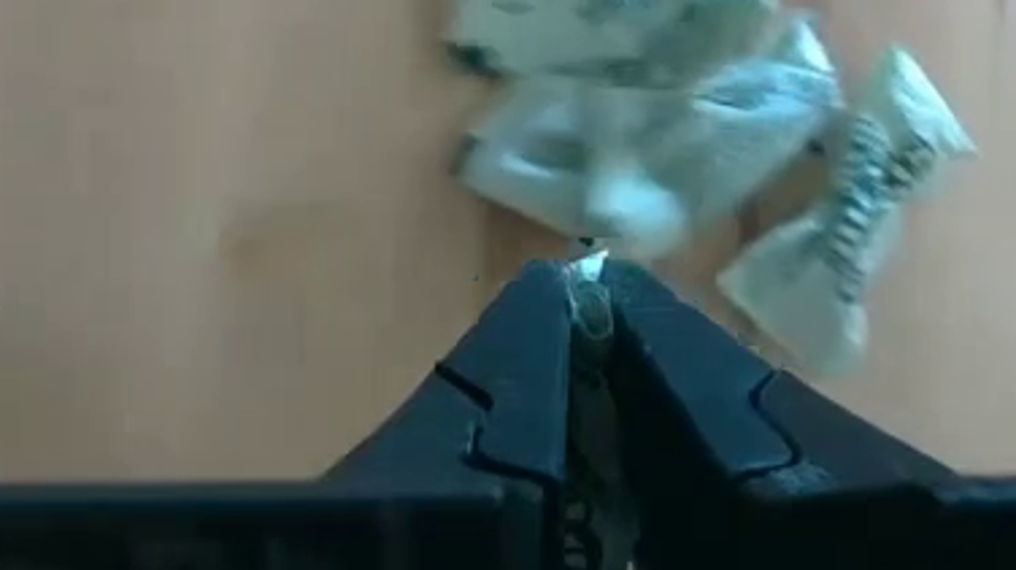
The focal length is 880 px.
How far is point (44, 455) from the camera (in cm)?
12.0
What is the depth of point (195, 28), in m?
0.134
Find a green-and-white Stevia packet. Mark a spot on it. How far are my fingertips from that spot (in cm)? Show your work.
Where the fingertips would meet: at (602, 308), depth ≈ 10.9 cm
Green-and-white Stevia packet: at (795, 282), depth ≈ 14.1 cm
Ahead = object depth − fingertip depth = 14.1 − 10.9 = 3.2 cm
Right of the fingertips ≈ 3.4 cm
Down from the fingertips ≈ 0.1 cm
Straight-line distance = √(ahead² + right² + down²) = √(3.2² + 3.4² + 0.1²) = 4.7 cm
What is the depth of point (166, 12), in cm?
13.4
